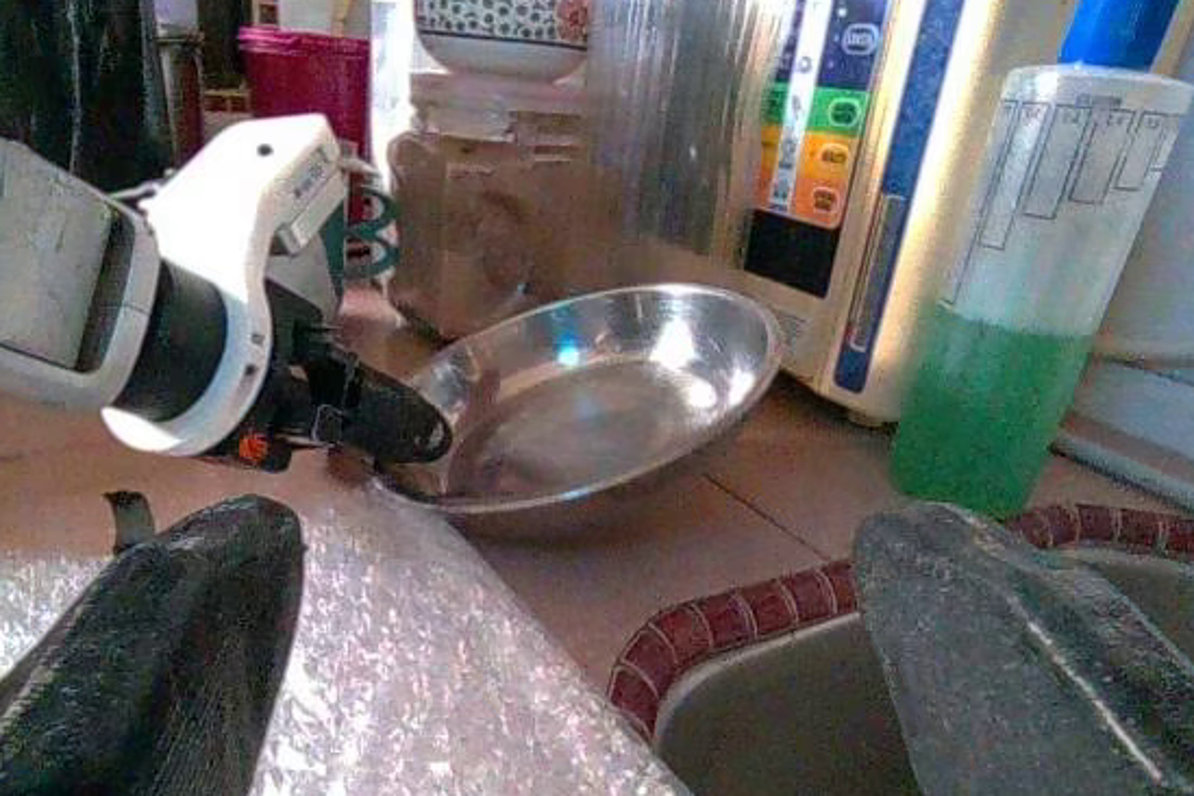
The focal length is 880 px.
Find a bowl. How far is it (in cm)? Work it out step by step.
Location: (486, 22)
Opposite edges: (416, 13), (587, 31)
Apparent size = sqrt((587 - 416)^2 + (31 - 13)^2) = 172 px
Real size: about 9.0 cm
Distance = focal length * real size / apparent size = 880 * 9.0 / 172 = 46.0 cm
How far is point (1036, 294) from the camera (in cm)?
33.1
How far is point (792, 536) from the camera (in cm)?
34.8
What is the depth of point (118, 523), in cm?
31.2
